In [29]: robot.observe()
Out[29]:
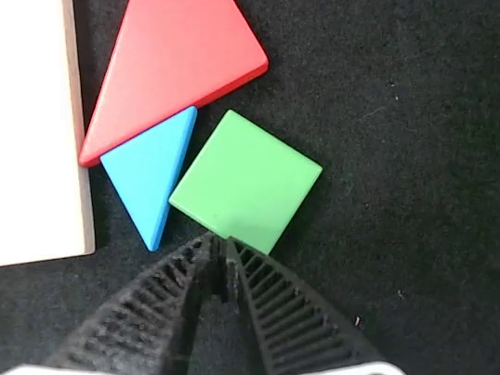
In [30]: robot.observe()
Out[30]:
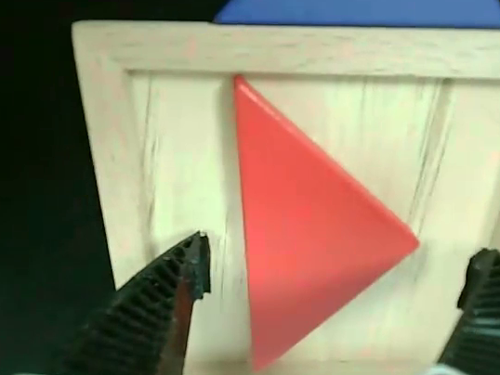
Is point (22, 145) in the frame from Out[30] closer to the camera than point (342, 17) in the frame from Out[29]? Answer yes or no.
yes
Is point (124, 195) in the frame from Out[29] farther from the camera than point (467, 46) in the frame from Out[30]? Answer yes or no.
yes
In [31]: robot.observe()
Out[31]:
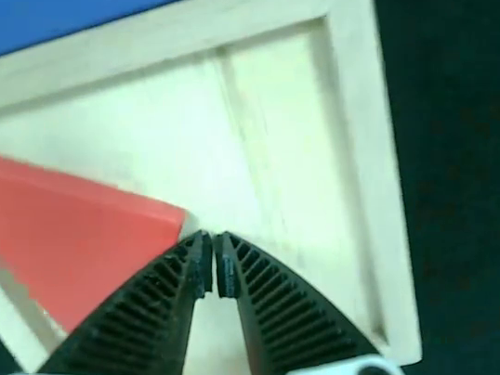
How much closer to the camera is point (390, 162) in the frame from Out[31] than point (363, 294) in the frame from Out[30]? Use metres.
0.032
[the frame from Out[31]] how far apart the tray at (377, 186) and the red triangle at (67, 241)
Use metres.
0.086
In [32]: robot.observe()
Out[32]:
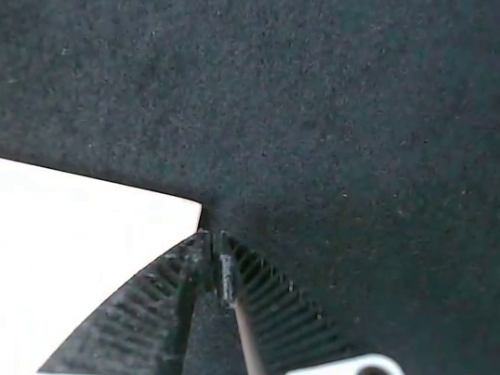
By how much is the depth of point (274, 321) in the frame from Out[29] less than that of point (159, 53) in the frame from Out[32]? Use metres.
0.044
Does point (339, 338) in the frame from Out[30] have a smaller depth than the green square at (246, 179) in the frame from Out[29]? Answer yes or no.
no
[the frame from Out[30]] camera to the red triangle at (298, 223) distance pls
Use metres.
0.125
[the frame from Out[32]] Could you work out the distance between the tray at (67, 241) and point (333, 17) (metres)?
0.114
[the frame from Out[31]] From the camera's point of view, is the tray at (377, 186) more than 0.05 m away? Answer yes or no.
yes
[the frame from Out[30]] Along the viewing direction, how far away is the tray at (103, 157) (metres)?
0.111
